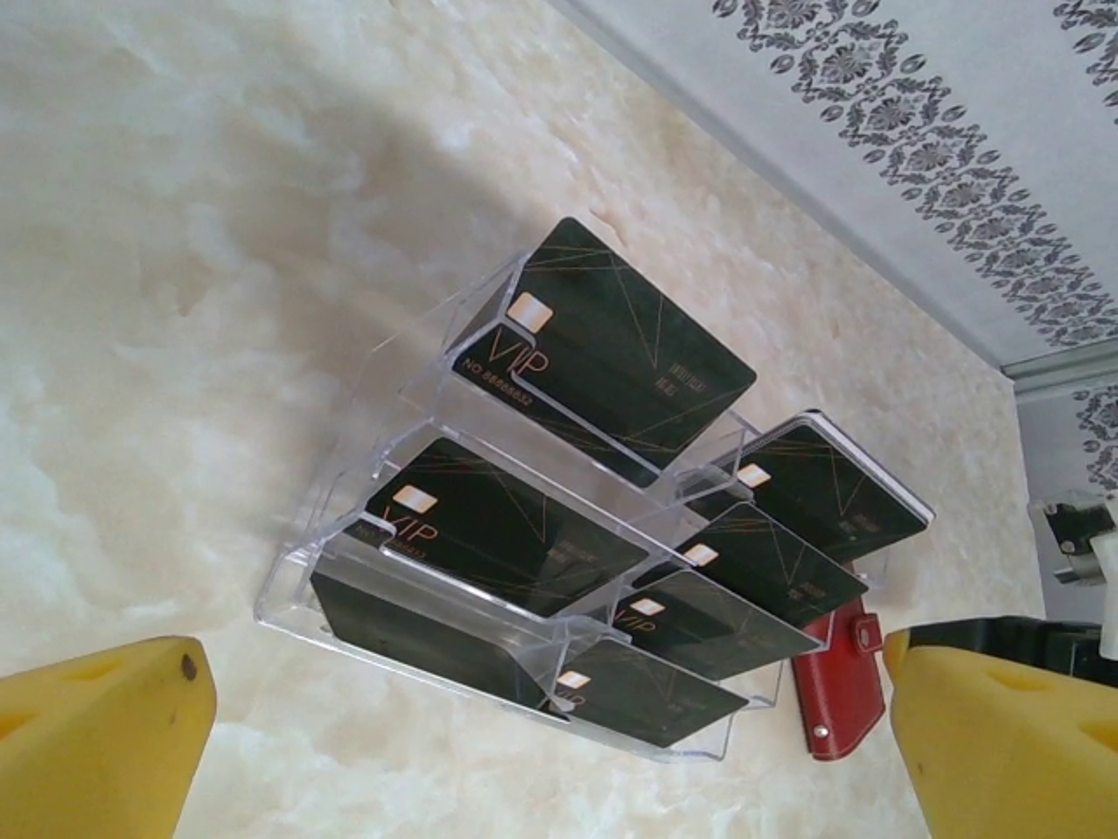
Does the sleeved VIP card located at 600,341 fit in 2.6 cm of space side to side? Nope.
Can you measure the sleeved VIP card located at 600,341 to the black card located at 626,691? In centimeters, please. 14.2 cm.
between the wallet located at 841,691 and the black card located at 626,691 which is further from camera The wallet.
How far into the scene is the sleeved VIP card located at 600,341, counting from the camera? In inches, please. 7.8 in.
